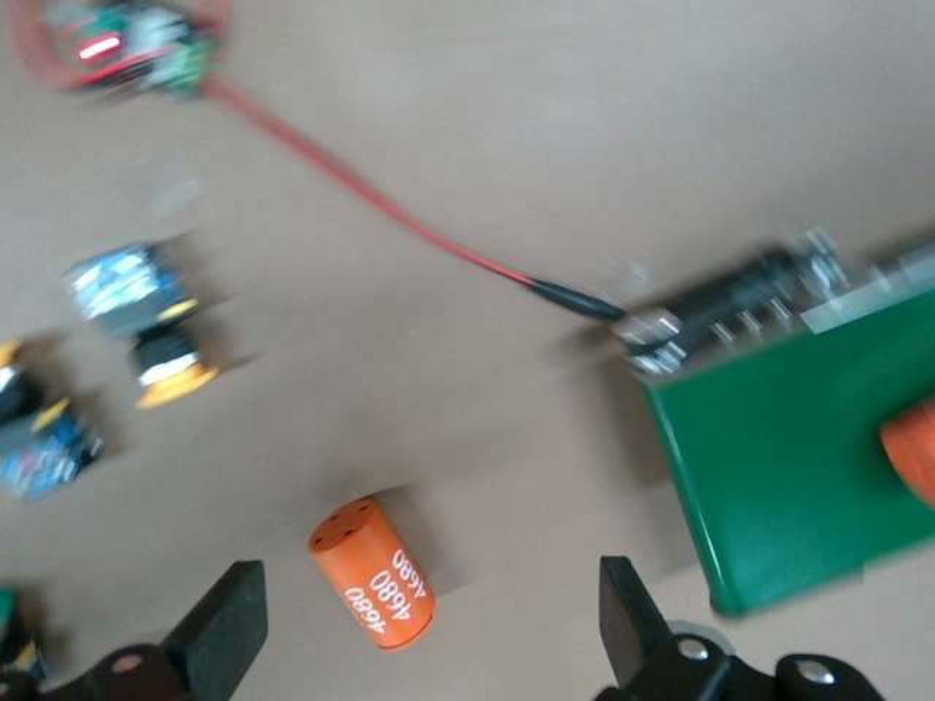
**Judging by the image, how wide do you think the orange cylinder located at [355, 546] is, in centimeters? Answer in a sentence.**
A gripper closing on the orange cylinder located at [355, 546] needs an opening of about 4.3 cm.

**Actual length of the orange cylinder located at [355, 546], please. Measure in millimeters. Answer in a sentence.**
In the real world, the longest dimension of the orange cylinder located at [355, 546] is about 89 mm.

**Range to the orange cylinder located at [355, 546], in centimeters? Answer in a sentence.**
In this image, the depth of the orange cylinder located at [355, 546] is roughly 31.3 cm.

